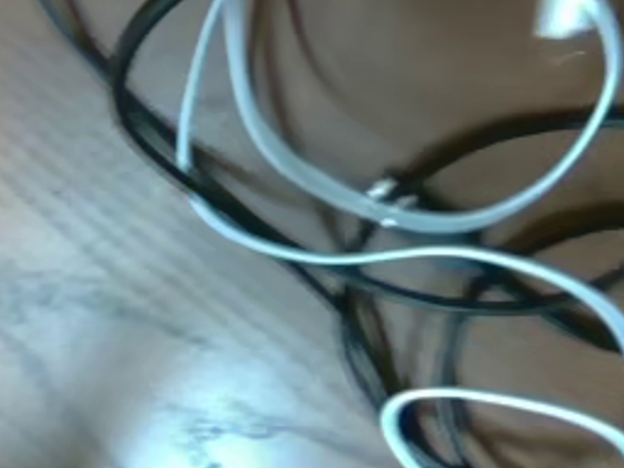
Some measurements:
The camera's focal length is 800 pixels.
The camera is separated from point (64, 439) by 300 millimeters.
Point (586, 116) has a depth from the camera of 250 millimeters.
Looking through the camera, point (309, 106) is about 256 millimeters away.
The estimated depth of point (463, 459) from the camera is 287 millimeters.
Relative to the camera, point (52, 18) sits at a depth of 253 millimeters.
